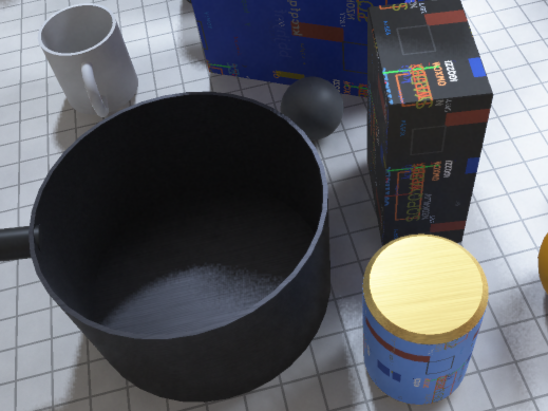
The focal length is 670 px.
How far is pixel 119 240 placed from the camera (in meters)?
0.570

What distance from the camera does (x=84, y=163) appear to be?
0.503 meters

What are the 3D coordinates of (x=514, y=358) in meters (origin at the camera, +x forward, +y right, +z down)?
(0.477, 0.172, 0.109)

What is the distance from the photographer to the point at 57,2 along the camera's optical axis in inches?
30.71

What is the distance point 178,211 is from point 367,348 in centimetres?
21.7

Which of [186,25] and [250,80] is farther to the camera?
[186,25]

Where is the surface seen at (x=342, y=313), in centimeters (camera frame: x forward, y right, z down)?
(51.3, 5.2, 8.2)

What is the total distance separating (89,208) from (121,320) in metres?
0.091

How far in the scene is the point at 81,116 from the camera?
2.188ft

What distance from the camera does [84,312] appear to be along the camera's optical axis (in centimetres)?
50.9

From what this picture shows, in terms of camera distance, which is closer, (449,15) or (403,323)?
(403,323)

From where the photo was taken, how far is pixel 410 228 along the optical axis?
0.516 meters

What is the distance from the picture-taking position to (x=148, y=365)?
430 mm

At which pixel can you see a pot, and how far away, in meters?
(165,244), 0.563 meters

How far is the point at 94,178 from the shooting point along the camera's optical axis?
0.518 m

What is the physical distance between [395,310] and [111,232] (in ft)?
0.891

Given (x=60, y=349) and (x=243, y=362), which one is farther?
(x=60, y=349)

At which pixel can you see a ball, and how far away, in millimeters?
(314,107), 572 millimeters

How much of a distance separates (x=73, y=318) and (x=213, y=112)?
19.1 cm
